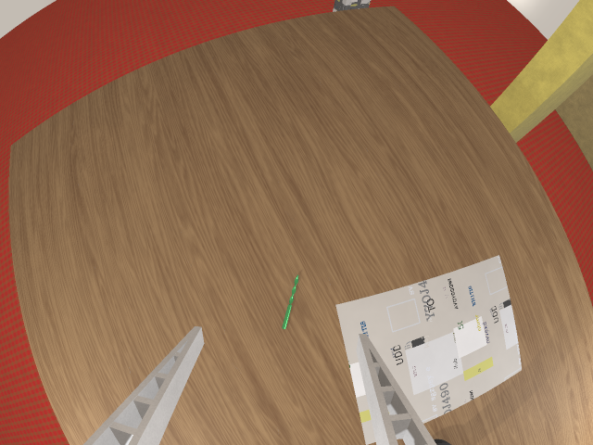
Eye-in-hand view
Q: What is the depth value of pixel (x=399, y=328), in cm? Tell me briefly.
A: The depth of pixel (x=399, y=328) is 36.5cm.
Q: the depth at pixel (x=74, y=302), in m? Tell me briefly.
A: The depth of pixel (x=74, y=302) is 0.338m.
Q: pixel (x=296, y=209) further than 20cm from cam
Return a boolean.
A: True
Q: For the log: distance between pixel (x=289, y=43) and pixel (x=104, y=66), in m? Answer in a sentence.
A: In the real scene, pixel (x=289, y=43) and pixel (x=104, y=66) are separated by 1.983m, point to point.
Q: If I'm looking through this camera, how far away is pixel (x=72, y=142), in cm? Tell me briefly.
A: The estimated depth of pixel (x=72, y=142) from the camera is 41.7cm.
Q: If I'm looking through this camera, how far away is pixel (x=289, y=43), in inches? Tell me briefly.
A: Measured from the camera, pixel (x=289, y=43) is 20.2in away.
